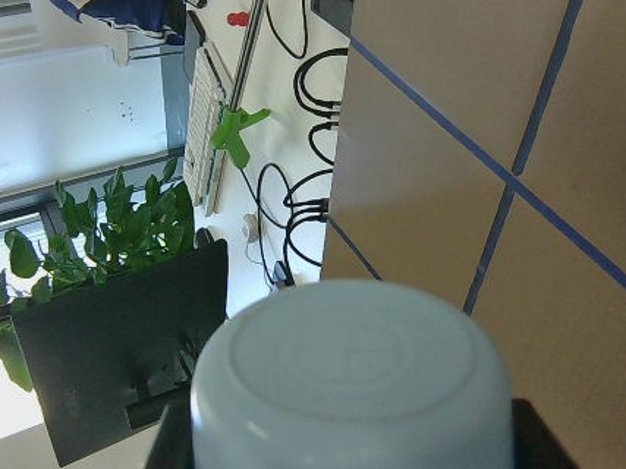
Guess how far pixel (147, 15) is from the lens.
157.0 centimetres
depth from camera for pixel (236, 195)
134.3 centimetres
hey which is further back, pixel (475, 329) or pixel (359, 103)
pixel (359, 103)
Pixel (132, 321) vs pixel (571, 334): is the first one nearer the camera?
no
